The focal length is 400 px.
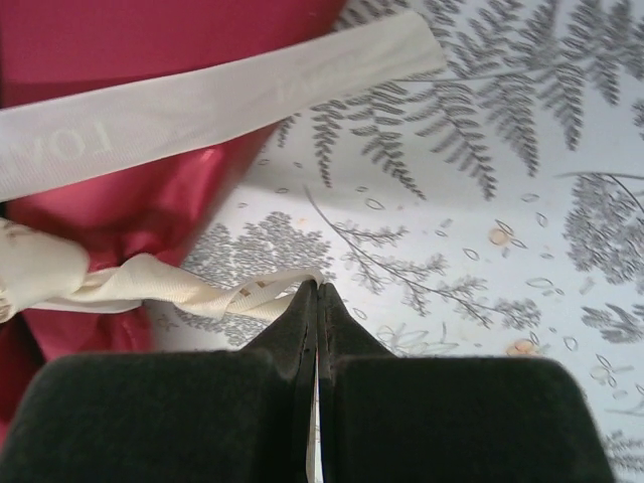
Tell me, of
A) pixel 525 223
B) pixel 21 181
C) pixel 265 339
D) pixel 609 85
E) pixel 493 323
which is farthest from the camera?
pixel 493 323

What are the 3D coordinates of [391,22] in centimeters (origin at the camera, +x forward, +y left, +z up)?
(15.3, -2.6, 8.4)

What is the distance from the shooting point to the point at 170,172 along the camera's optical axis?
0.14 meters

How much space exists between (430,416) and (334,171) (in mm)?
156

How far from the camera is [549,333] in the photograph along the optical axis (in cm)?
19.6

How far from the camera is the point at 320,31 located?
0.446 ft

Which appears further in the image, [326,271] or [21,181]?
[326,271]

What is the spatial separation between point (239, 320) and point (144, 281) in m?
0.08

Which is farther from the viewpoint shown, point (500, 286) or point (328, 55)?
point (500, 286)

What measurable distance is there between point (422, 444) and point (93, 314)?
174mm

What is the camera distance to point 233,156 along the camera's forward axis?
0.483 feet

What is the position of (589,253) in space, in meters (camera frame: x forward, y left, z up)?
(0.179, -0.121, -0.006)

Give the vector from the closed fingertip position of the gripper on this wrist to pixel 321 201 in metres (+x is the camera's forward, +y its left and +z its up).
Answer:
(0.037, -0.001, 0.037)

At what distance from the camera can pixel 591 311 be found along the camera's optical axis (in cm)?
18.9

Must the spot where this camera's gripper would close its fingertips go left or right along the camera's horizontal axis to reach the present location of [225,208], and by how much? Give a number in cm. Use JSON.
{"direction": "left", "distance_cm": 4.6}

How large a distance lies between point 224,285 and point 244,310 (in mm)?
69

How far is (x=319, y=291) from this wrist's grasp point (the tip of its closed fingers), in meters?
0.02

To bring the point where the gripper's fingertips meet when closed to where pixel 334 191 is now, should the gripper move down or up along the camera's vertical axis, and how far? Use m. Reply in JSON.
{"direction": "up", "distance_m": 0.041}

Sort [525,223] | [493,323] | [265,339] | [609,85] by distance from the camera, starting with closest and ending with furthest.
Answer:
[265,339], [609,85], [525,223], [493,323]

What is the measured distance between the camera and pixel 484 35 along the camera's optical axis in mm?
153

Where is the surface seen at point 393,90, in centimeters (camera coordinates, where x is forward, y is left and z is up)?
(16.4, -2.9, 6.2)

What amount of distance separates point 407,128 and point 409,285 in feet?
0.25

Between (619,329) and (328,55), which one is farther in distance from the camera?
(619,329)

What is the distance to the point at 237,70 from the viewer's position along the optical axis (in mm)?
125

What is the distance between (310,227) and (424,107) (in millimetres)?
74

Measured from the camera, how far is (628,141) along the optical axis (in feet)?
0.52

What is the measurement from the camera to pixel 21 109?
11.3 centimetres
